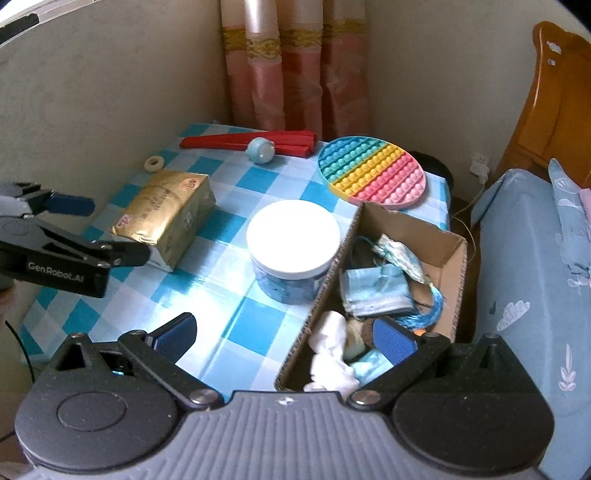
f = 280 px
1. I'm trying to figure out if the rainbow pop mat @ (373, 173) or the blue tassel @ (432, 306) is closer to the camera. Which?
blue tassel
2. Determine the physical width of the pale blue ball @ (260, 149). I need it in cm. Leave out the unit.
4.8
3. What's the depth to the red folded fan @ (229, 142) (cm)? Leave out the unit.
48.6
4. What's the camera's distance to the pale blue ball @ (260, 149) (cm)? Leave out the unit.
42.9
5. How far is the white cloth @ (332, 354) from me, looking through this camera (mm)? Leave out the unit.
223
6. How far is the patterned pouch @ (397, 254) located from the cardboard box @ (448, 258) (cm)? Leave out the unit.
7.8
